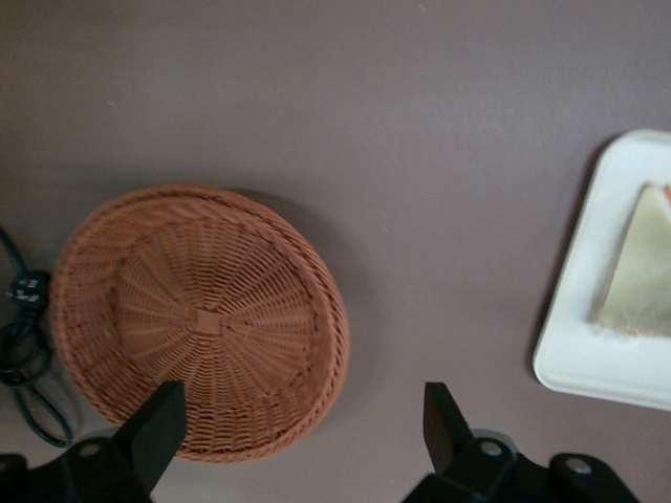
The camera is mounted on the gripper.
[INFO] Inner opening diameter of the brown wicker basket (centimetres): 27.3
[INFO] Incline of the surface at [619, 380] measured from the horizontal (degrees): 0
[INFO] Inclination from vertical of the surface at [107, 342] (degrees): 42
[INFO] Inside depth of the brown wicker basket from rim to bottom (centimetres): 4.7
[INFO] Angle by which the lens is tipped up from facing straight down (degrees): 16
